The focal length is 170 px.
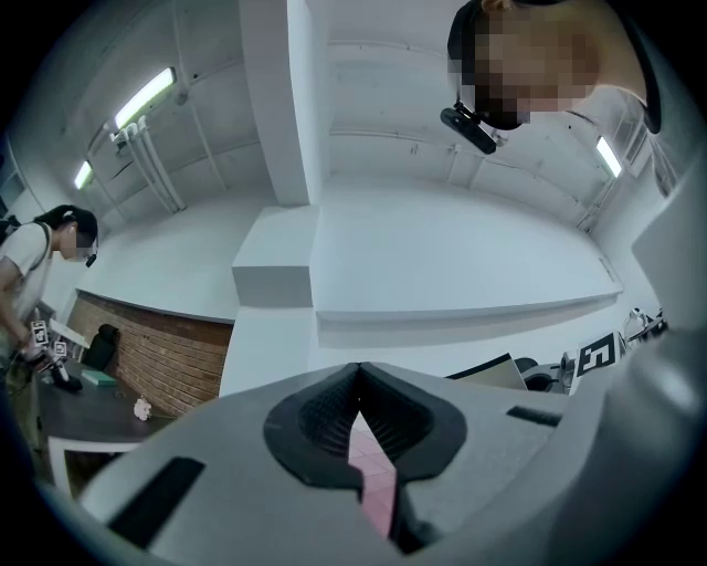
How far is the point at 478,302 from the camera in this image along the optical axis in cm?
83.9

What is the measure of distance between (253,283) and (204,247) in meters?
0.919

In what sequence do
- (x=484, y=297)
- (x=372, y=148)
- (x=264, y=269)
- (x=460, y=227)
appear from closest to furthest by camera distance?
(x=264, y=269) → (x=484, y=297) → (x=460, y=227) → (x=372, y=148)

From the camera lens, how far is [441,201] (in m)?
1.453

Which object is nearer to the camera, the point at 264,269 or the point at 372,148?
the point at 264,269

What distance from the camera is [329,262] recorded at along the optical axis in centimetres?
97.8

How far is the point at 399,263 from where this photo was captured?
984mm

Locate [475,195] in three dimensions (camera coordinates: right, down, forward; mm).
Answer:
(1470, -1054, 1643)

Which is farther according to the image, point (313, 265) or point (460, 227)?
point (460, 227)

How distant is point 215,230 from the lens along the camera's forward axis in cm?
124.2

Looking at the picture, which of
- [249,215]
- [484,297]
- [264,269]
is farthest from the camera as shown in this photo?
[249,215]

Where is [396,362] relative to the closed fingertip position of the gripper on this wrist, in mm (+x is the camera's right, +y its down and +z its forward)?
(207, 372, 703)

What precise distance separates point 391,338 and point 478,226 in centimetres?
128.8

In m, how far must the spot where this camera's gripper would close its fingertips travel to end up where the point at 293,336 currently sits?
0.690

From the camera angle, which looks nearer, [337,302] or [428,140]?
[337,302]

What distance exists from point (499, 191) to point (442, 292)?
214.2cm

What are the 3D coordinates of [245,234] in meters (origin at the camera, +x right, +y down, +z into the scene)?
(-0.889, -0.377, 1.189)

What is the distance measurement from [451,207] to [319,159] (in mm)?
1272

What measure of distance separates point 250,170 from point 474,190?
2.796 metres

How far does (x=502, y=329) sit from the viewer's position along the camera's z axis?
2.894ft

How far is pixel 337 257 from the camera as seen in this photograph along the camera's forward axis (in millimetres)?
1003

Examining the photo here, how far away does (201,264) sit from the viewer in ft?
3.336

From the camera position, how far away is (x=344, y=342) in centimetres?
87.4

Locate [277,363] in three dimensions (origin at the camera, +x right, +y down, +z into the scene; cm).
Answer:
(-33.3, 35.3, 63.8)

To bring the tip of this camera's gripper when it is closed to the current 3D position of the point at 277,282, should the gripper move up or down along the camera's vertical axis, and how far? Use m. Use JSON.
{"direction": "up", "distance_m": 0.048}

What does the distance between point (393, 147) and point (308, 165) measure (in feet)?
3.726

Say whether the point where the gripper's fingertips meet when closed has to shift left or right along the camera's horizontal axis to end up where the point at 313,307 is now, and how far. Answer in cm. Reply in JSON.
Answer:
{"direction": "left", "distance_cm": 21.0}
